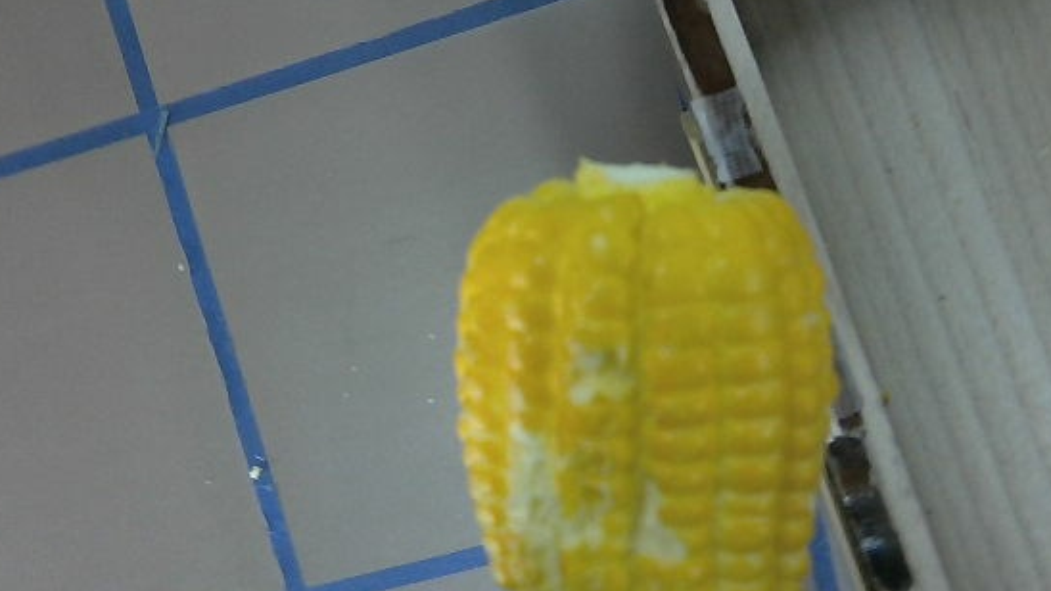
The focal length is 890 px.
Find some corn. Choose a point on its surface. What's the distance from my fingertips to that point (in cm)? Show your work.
Where the fingertips would meet: at (628, 575), depth ≈ 16.0 cm
Corn: at (645, 377), depth ≈ 10.4 cm
Ahead = object depth − fingertip depth = 10.4 − 16.0 = -5.6 cm
Right of the fingertips ≈ -0.2 cm
Down from the fingertips ≈ -4.3 cm
Straight-line distance = √(ahead² + right² + down²) = √((-5.6)² + (-0.2)² + (-4.3)²) = 7.1 cm
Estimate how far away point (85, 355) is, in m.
0.43
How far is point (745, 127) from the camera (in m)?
0.20
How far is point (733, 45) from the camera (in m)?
0.21
